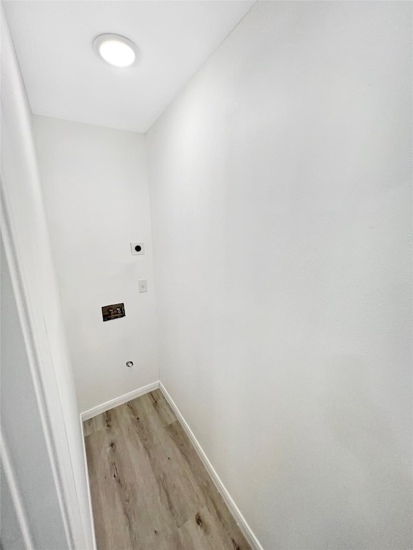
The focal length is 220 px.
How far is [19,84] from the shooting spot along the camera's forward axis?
0.86 metres

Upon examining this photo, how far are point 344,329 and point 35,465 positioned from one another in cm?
76

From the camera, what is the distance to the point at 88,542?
0.80m

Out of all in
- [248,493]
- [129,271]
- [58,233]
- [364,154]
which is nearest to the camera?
[364,154]

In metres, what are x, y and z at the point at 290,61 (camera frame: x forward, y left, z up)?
(0.67, -0.26, 0.66)

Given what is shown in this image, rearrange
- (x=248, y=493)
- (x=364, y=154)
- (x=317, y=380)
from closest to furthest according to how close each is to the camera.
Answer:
(x=364, y=154)
(x=317, y=380)
(x=248, y=493)

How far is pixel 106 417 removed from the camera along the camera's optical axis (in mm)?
1922

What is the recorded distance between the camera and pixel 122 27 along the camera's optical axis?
83 centimetres

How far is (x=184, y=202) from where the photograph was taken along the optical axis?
1314mm

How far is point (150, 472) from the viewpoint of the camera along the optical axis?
1.48 meters

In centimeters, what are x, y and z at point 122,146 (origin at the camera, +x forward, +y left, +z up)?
(168, 65, 100)

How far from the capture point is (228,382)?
117 cm

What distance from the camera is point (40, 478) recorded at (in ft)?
1.25

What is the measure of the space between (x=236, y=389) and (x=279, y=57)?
4.47 feet

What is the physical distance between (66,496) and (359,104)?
111 cm

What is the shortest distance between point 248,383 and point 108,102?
69.9 inches

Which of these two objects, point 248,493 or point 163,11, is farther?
point 248,493

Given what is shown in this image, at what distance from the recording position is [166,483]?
55.9 inches

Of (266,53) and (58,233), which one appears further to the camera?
(58,233)

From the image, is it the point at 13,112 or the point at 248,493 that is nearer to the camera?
the point at 13,112

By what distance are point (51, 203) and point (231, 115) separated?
133cm

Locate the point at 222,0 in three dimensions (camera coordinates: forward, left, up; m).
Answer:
(0.72, -0.05, 0.92)

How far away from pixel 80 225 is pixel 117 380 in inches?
55.3
